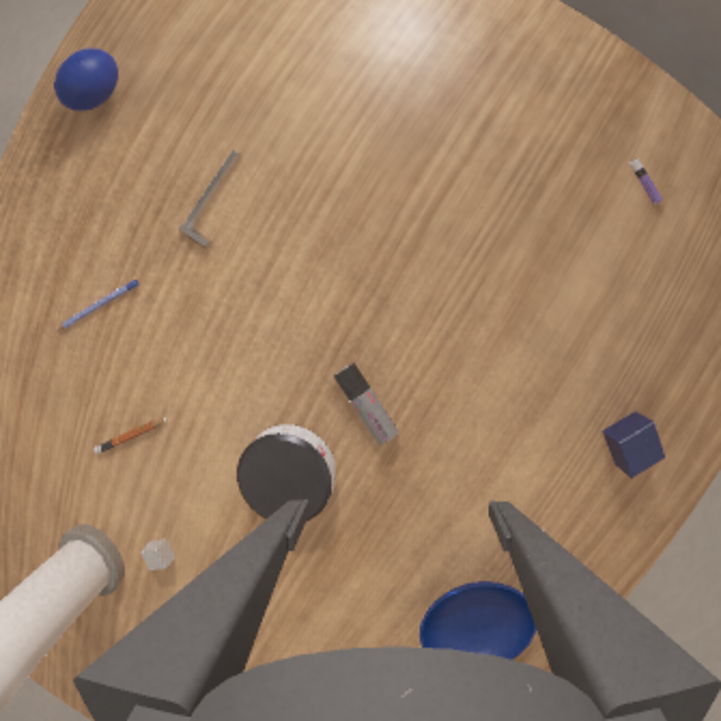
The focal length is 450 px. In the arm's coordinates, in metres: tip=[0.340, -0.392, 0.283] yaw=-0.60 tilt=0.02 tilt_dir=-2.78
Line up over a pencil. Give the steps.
Pencil: pixel (128, 435)
Going straight down, the gripper lands at: (402, 385)
Offset right in the picture ~ -0.270 m
Offset up in the picture ~ -0.045 m
Picture right, in the arm's axes = (cos(yaw), sin(yaw)) = (cos(-0.60), sin(-0.60)) = (0.825, -0.565)
Picture up, in the arm's axes = (-sin(yaw), cos(yaw)) = (0.565, 0.825)
Move = offset right * picture right + offset up * picture up = -0.270 * (0.825, -0.565) + (-0.045) * (0.565, 0.825) = (-0.248, 0.115) m
Goal = tip + move = (0.340, -0.392) + (-0.248, 0.115) = (0.092, -0.277) m
Distance to move = sqrt((-0.248)**2 + 0.115**2) = 0.273 m
Lined up before the move (within 0.02 m)? 0.273 >= 0.02, so no
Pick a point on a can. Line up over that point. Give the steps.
Can: pixel (287, 470)
Going straight down, the gripper lands at: (402, 385)
Offset right in the picture ~ -0.095 m
Offset up in the picture ~ -0.065 m
Picture right, in the arm's axes = (cos(yaw), sin(yaw)) = (cos(-0.60), sin(-0.60)) = (0.825, -0.565)
Picture up, in the arm's axes = (-sin(yaw), cos(yaw)) = (0.565, 0.825)
Move = offset right * picture right + offset up * picture up = -0.095 * (0.825, -0.565) + (-0.065) * (0.565, 0.825) = (-0.115, 0.000) m
Goal = tip + move = (0.340, -0.392) + (-0.115, 0.000) = (0.225, -0.392) m
Distance to move = sqrt((-0.115)**2 + 0.000**2) = 0.115 m
Lined up before the move (within 0.02 m)? 0.115 >= 0.02, so no
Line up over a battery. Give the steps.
Battery: pixel (366, 403)
Going straight down, the gripper lands at: (402, 385)
Offset right in the picture ~ -0.029 m
Offset up in the picture ~ -0.011 m
Picture right, in the arm's axes = (cos(yaw), sin(yaw)) = (cos(-0.60), sin(-0.60)) = (0.825, -0.565)
Picture up, in the arm's axes = (-sin(yaw), cos(yaw)) = (0.565, 0.825)
Move = offset right * picture right + offset up * picture up = -0.029 * (0.825, -0.565) + (-0.011) * (0.565, 0.825) = (-0.030, 0.007) m
Goal = tip + move = (0.340, -0.392) + (-0.030, 0.007) = (0.310, -0.385) m
Distance to move = sqrt((-0.030)**2 + 0.007**2) = 0.031 m
Lined up before the move (within 0.02 m)? 0.031 >= 0.02, so no
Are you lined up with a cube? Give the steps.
Cube: pixel (158, 554)
Going straight down, the gripper lands at: (402, 385)
Offset right in the picture ~ -0.250 m
Offset up in the picture ~ -0.168 m
Picture right, in the arm's axes = (cos(yaw), sin(yaw)) = (cos(-0.60), sin(-0.60)) = (0.825, -0.565)
Picture up, in the arm's axes = (-sin(yaw), cos(yaw)) = (0.565, 0.825)
Move = offset right * picture right + offset up * picture up = -0.250 * (0.825, -0.565) + (-0.168) * (0.565, 0.825) = (-0.301, 0.003) m
Goal = tip + move = (0.340, -0.392) + (-0.301, 0.003) = (0.039, -0.389) m
Distance to move = sqrt((-0.301)**2 + 0.003**2) = 0.301 m
Lined up (within 0.02 m)? 0.301 >= 0.02, so no
